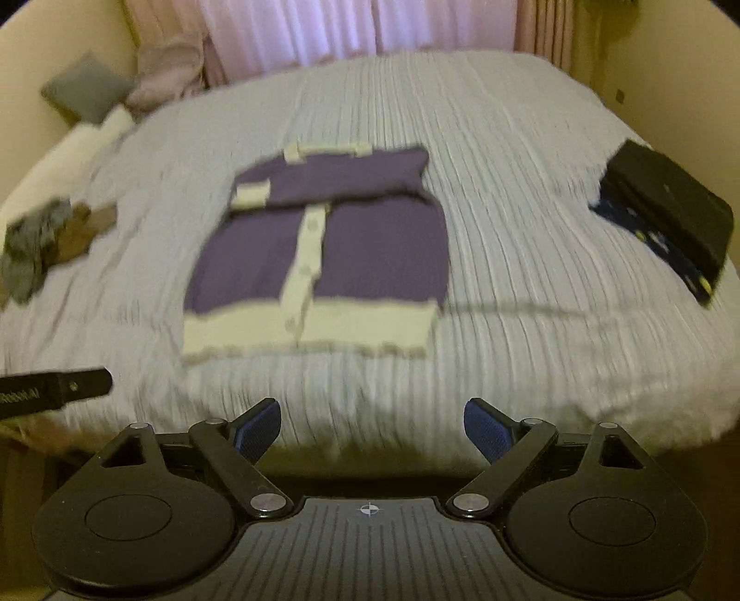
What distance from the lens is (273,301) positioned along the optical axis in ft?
1.59

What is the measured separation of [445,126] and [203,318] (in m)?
0.69

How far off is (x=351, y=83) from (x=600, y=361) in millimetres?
1119

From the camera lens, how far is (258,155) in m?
0.77

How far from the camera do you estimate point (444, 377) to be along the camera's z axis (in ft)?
1.31

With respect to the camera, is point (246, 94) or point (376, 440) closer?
point (376, 440)

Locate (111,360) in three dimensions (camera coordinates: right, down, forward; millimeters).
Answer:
(-460, 65, 472)

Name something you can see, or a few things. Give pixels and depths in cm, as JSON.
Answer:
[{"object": "cardigan", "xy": [323, 249], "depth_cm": 54.3}]

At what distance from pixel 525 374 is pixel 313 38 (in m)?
1.90

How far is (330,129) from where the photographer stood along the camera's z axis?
79.5 centimetres

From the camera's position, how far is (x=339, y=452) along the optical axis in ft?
1.41

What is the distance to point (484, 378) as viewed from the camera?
39.4 centimetres

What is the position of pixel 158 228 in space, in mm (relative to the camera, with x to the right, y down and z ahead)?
(-503, -219, 668)

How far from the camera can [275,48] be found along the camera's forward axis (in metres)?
1.37

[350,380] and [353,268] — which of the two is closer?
[350,380]

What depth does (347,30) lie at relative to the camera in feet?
4.33

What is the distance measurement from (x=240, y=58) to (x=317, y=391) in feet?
6.34
